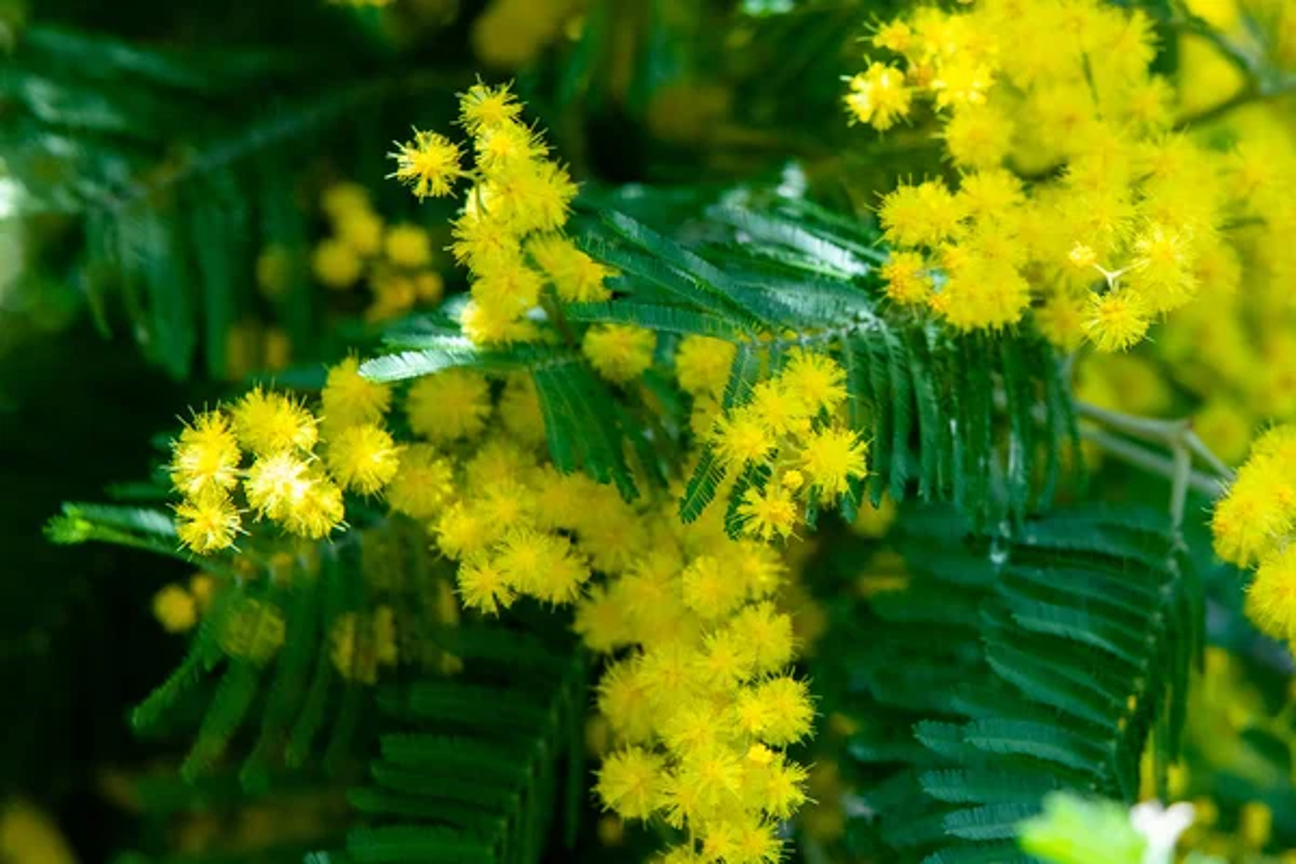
Input: Which is the more faraway one, the spot at pixel [44, 338] or the dense flower sprig at [506, 219]?
Output: the spot at pixel [44, 338]
Input: Tell me how far into the scene the yellow pollen puff at [206, 456] sits, measured from the camera.
Output: roughly 0.185 m
Input: Work out how far the yellow flower cluster at [558, 554] is from the camera's viewpoint.
Output: roughly 0.195 m
Input: How far apart, point to point, are the spot at pixel [1171, 700] and the yellow flower cluster at [558, 554]?
Output: roughly 0.062 m
Input: What's the z-distance of the spot at pixel [1053, 314] from the camera?
Output: roughly 0.208 m
